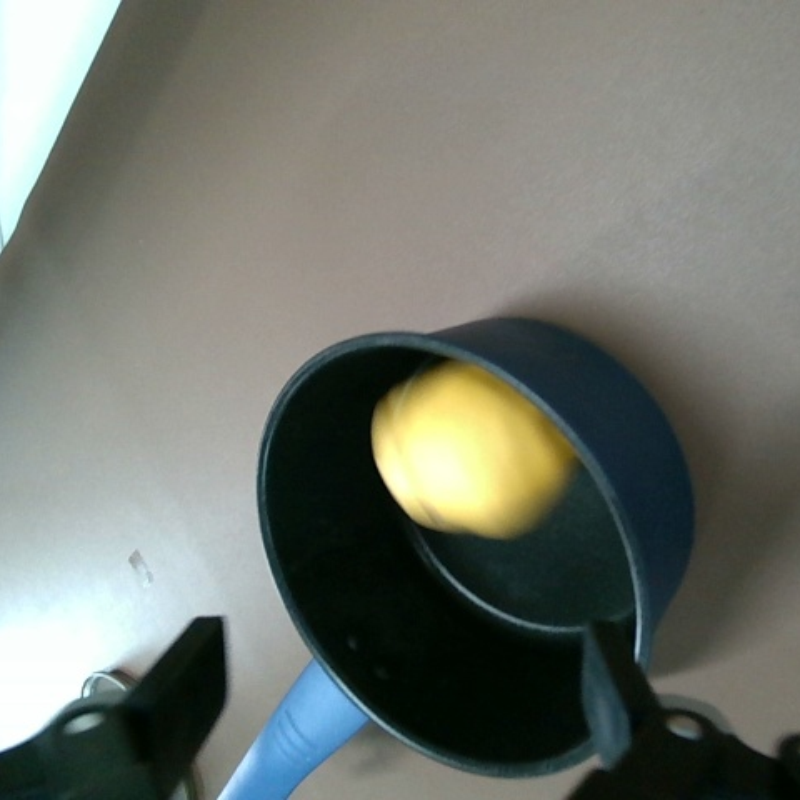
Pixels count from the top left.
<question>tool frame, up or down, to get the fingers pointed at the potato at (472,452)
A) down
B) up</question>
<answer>B</answer>
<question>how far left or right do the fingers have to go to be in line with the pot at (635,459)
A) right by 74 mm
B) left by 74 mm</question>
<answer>A</answer>
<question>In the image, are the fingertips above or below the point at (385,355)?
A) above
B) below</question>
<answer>B</answer>
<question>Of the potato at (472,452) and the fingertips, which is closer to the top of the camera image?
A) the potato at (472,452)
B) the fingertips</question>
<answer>A</answer>
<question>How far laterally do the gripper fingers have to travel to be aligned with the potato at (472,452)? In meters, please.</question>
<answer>right by 0.018 m</answer>
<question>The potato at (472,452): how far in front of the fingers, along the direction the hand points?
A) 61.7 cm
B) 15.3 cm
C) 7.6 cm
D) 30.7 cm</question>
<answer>C</answer>
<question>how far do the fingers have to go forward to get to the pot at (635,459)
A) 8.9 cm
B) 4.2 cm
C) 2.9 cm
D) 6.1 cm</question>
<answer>D</answer>
